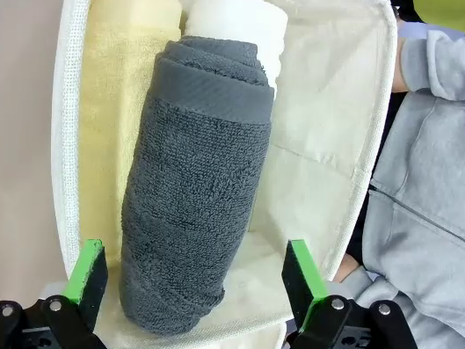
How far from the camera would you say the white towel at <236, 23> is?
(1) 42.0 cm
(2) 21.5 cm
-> (2) 21.5 cm
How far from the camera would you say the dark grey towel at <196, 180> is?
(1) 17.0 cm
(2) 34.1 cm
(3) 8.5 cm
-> (1) 17.0 cm
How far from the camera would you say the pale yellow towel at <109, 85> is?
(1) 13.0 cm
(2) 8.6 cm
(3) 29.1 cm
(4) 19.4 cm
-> (4) 19.4 cm
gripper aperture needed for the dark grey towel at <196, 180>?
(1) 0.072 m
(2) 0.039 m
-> (1) 0.072 m
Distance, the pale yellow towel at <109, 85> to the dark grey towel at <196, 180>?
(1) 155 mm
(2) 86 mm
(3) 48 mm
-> (2) 86 mm
